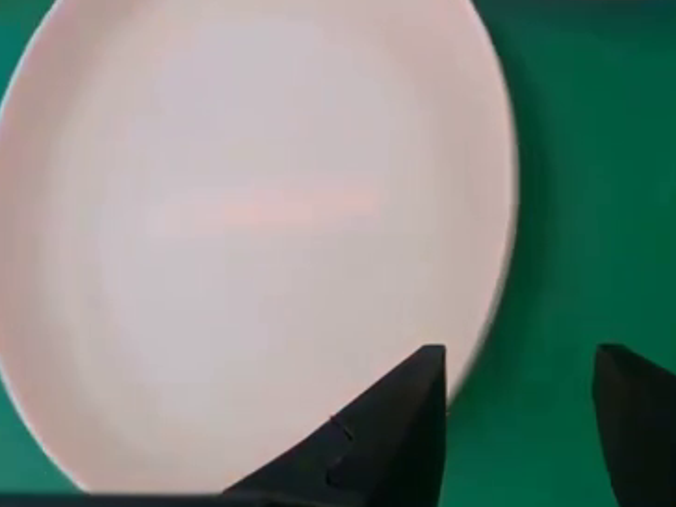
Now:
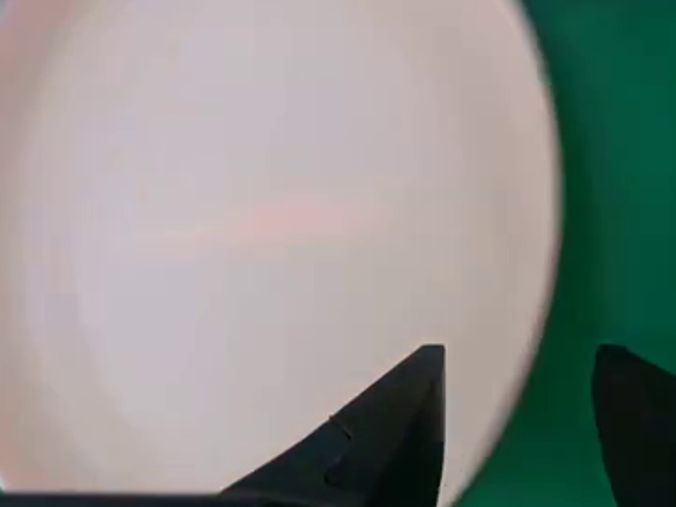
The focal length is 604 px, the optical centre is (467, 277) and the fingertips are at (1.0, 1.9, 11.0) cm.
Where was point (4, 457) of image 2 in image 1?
[55, 439]
